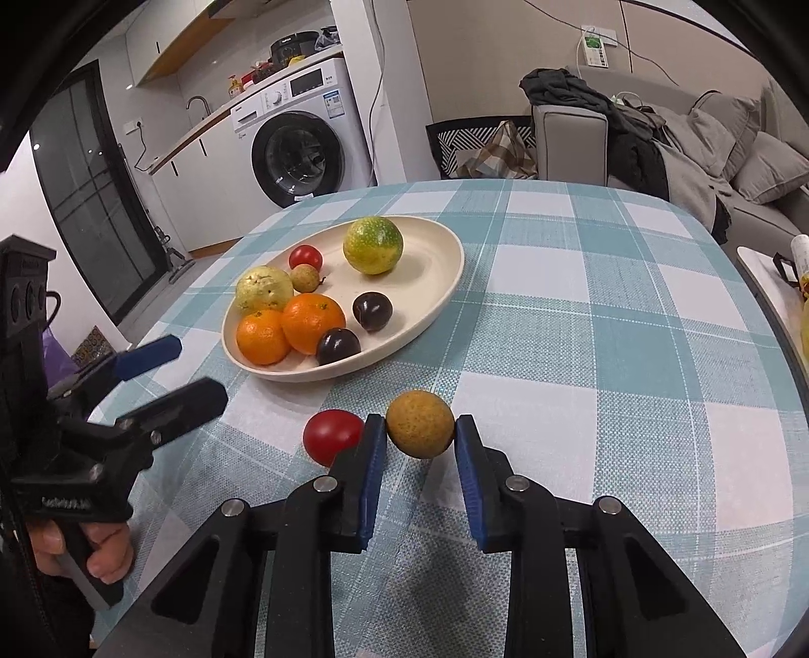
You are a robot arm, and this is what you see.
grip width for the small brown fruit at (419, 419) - 0.027 m
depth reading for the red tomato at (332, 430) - 0.130 m
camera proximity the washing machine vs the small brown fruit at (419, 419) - The small brown fruit
